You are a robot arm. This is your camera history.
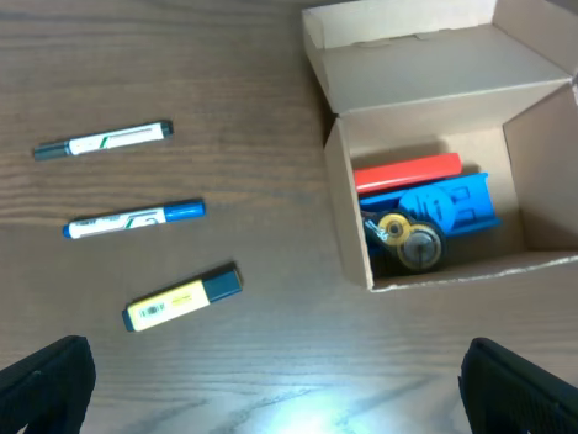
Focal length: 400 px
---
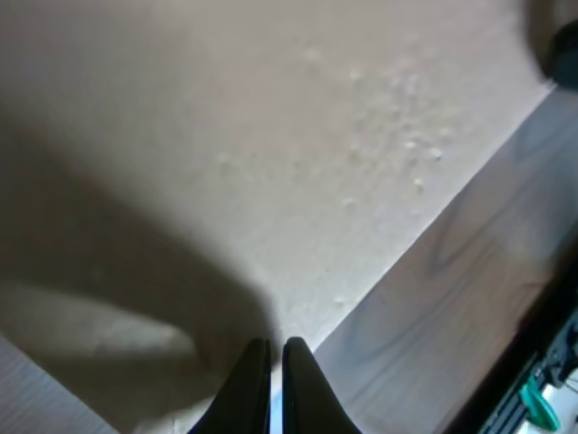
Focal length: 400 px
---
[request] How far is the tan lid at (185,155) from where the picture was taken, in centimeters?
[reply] The tan lid at (185,155) sits about 19.5 cm away.
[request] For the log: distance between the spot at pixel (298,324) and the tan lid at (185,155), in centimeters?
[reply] It comes to 12.7 cm.
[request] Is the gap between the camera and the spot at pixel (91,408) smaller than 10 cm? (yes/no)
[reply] No.
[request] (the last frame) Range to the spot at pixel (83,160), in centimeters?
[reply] The depth is 17.0 cm.
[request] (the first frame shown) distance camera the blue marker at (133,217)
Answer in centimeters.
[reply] Roughly 38.1 cm from the viewpoint.
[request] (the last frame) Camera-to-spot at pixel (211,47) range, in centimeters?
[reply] Estimated at 19.7 cm.
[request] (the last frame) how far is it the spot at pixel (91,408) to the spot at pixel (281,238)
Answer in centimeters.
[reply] ~13.1 cm
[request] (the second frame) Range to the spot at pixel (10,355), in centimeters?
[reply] The depth is 16.9 cm.
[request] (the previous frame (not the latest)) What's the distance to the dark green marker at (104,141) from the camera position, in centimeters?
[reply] Close to 38.9 cm.
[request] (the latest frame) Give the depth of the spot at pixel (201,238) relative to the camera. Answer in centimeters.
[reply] I'd estimate 20.7 cm.
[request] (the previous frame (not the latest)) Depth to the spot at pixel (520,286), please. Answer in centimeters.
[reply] 39.8 cm from the camera.
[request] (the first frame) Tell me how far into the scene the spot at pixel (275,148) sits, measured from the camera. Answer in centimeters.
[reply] Maybe 40.6 cm.
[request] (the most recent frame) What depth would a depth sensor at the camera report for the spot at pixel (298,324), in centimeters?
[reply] I'd estimate 25.2 cm.
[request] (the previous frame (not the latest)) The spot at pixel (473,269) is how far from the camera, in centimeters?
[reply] The camera is 33.4 cm from the spot at pixel (473,269).
